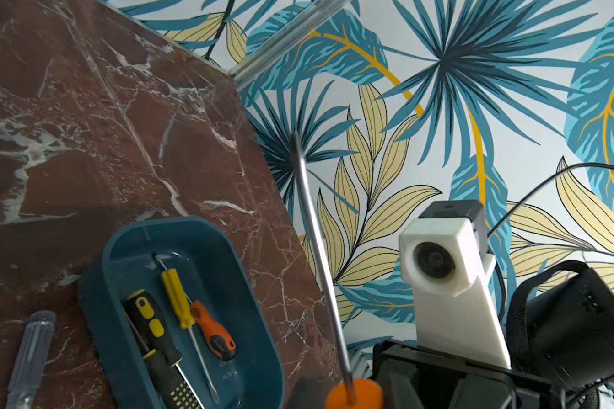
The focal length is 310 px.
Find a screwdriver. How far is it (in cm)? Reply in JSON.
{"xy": [179, 298], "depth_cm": 36.4}
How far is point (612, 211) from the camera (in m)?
0.59
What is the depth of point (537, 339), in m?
0.20
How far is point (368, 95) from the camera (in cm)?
72.8
